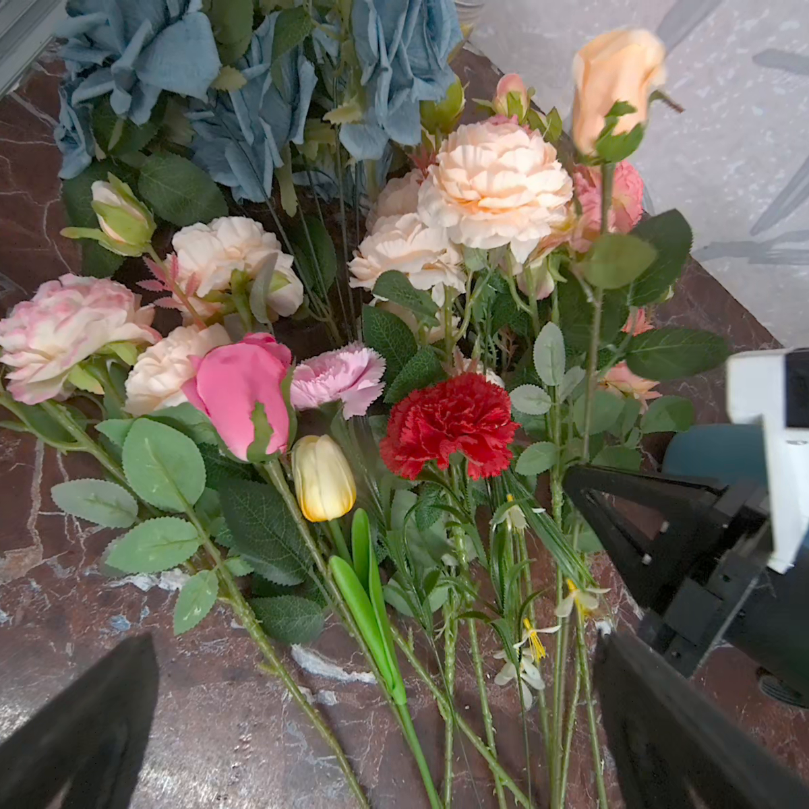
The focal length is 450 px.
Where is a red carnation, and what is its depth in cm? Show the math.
Location: (453, 416)
Opposite edges: (388, 426), (518, 426)
Apparent size = 518 − 388 = 130 px
Actual size ≈ 6.5 cm
Distance from the camera = focal length × actual size / apparent size = 450 × 6.5 / 130 = 22.5 cm
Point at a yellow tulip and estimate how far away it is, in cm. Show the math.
Location: (322, 473)
Opposite edges: (294, 484), (350, 470)
Apparent size = √((350 − 294)² + (484 − 470)²) = 58 px
Actual size ≈ 3.2 cm
Distance from the camera = focal length × actual size / apparent size = 450 × 3.2 / 58 = 24.8 cm
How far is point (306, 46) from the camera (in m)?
0.251
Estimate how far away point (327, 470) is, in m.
0.241
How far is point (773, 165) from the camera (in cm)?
40.5
